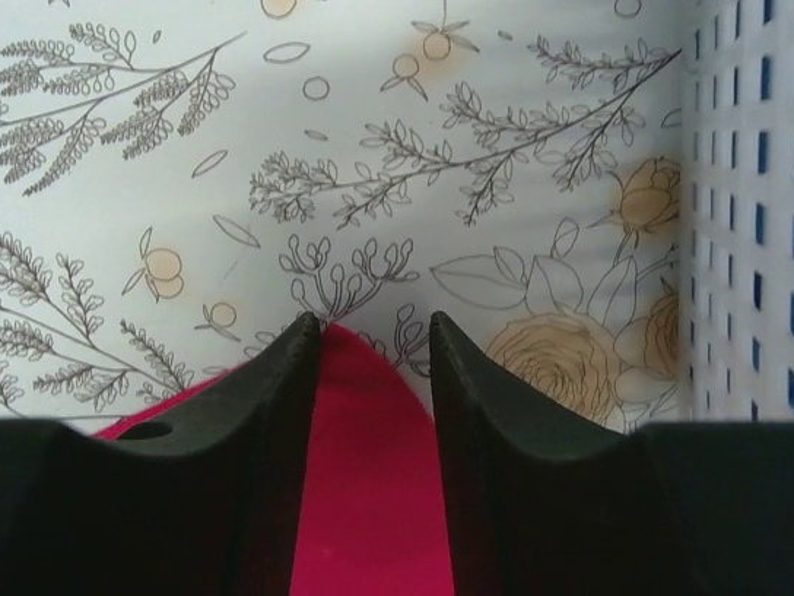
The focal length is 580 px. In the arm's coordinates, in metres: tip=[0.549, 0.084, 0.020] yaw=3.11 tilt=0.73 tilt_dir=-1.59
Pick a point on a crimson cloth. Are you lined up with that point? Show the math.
Crimson cloth: at (372, 516)
Where the gripper would land if lowered straight down: (373, 321)
Offset right in the picture ~ 0.000 m
Offset up in the picture ~ -0.057 m
Picture right, in the arm's axes = (cos(yaw), sin(yaw)) = (cos(3.11), sin(3.11)) = (-1.000, 0.032)
Picture up, in the arm's axes = (-sin(yaw), cos(yaw)) = (-0.032, -1.000)
Move = offset right * picture right + offset up * picture up = 0.000 * (-1.000, 0.032) + (-0.057) * (-0.032, -1.000) = (0.002, 0.057) m
New position = tip + move = (0.549, 0.084) + (0.002, 0.057) = (0.551, 0.141) m
Distance to move = sqrt(0.002**2 + 0.057**2) = 0.057 m
Lined up (within 0.02 m)? 0.057 >= 0.02, so no
